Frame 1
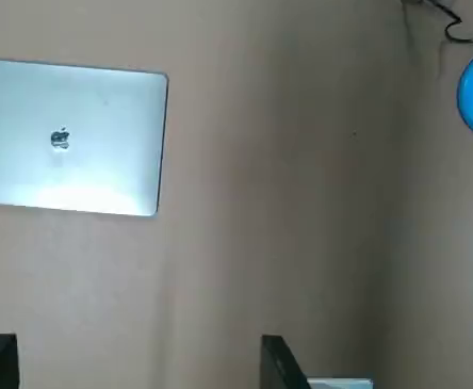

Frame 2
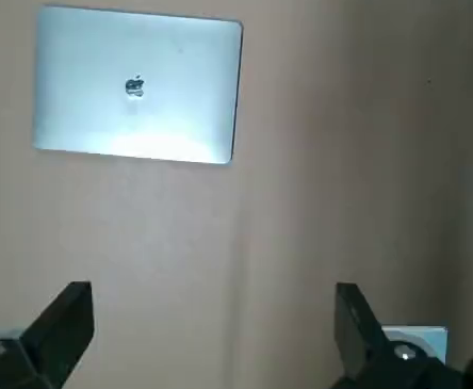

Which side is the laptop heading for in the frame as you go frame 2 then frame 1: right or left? Left.
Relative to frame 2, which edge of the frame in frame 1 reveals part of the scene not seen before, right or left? Right.
